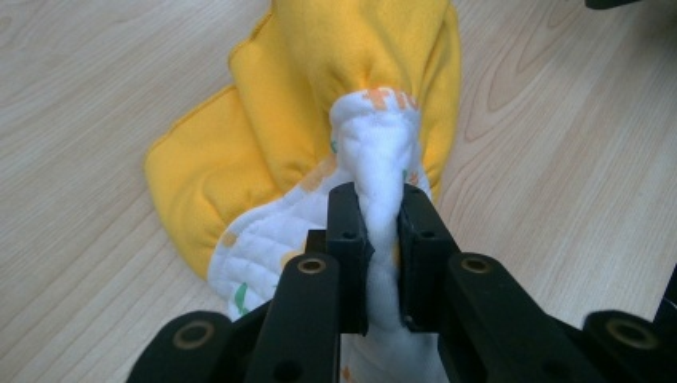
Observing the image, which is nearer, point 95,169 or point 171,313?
point 171,313

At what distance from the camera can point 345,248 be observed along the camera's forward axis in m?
0.078

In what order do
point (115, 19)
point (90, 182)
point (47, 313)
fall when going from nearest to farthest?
point (47, 313) → point (90, 182) → point (115, 19)

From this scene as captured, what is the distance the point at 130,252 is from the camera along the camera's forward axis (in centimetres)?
17.8

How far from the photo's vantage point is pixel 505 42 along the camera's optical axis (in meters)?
0.238

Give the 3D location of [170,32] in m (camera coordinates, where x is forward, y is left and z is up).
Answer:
(0.223, 0.109, 0.103)

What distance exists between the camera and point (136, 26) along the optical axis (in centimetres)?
22.2

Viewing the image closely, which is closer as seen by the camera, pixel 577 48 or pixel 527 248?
pixel 527 248

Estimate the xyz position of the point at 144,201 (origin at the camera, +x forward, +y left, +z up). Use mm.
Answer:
(187, 105, -5)

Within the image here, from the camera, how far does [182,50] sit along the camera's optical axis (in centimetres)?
21.9

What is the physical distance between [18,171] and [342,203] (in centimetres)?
20.0

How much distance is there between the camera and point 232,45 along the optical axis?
0.222 meters

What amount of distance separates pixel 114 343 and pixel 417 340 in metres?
0.154

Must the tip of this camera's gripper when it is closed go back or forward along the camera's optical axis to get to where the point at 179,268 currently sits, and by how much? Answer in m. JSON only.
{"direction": "forward", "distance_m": 0.064}

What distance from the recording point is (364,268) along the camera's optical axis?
83 millimetres

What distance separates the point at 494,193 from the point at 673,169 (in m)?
0.118

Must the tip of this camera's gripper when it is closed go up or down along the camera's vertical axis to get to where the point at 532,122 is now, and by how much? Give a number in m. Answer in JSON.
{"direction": "up", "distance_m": 0.052}

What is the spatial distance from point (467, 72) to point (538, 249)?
0.392 ft

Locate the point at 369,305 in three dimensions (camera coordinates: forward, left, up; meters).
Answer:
(0.086, -0.008, -0.028)

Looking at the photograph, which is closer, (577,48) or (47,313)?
(47,313)

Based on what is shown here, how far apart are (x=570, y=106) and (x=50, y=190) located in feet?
1.031

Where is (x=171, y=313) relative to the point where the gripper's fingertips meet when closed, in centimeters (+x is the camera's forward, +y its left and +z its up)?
(5.7, 9.2, -5.3)

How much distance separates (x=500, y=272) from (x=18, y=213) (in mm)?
230

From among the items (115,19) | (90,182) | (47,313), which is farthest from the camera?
(115,19)

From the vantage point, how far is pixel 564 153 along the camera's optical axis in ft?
0.697

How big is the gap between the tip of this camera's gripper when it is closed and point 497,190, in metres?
0.122

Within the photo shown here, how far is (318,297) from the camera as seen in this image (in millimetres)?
63
